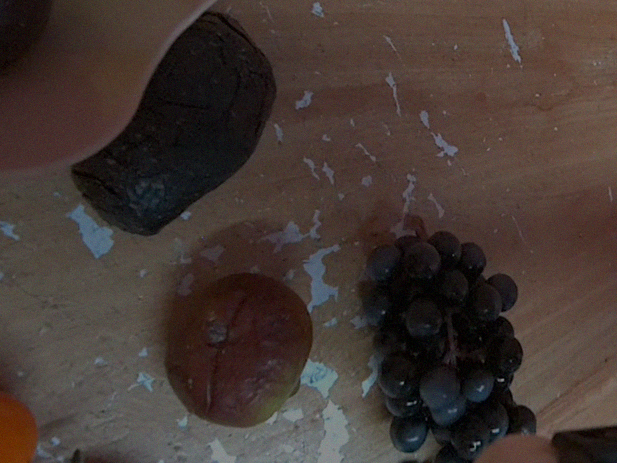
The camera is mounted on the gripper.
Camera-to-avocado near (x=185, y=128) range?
~21.5 cm
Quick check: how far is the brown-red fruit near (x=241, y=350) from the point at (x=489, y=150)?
~19.1 cm
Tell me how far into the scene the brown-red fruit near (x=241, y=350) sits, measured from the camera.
~23.4 cm
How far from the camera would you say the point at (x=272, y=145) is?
~28.4 cm
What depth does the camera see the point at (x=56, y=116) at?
~19.4 cm
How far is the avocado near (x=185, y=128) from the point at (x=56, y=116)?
~3.7 cm
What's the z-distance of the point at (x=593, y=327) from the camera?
~38.4 cm
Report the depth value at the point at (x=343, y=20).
~29.8 cm
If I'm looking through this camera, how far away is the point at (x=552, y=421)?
~36.4 cm
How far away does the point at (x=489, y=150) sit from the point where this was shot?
~34.1 cm
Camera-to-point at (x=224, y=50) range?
~21.8 cm
